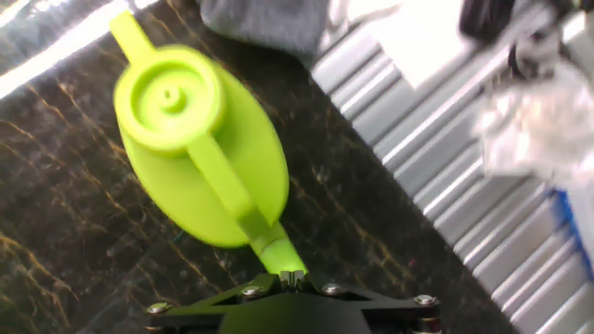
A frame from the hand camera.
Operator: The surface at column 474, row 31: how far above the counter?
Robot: Approximately 17 millimeters.
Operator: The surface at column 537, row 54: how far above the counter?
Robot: Approximately 63 millimeters.
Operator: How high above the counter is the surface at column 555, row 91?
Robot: Approximately 37 millimeters.
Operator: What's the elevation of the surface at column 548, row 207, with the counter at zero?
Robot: Approximately 0 millimeters.
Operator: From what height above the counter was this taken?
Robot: Approximately 483 millimeters.
